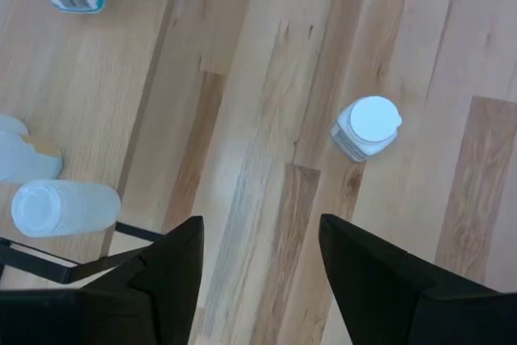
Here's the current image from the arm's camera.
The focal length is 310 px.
To set a cup at the far left of the pair in the image, next to which object should it go, the bottle at column 60, row 207 or the white cap at column 375, row 120? -> The bottle
If a laser dot intended for the bottle at column 60, row 207 fell on the white cap at column 375, row 120, would the dot be off to the right or left of where it should be? -> Right
Towing the bottle at column 60, row 207 and the white cap at column 375, row 120 away from the lens together, is the white cap at column 375, row 120 the trailing one? -> No
Moving straight at a fixed speed, which of the bottle at column 60, row 207 or the white cap at column 375, row 120 would take the camera more seconds to touch? -> The white cap
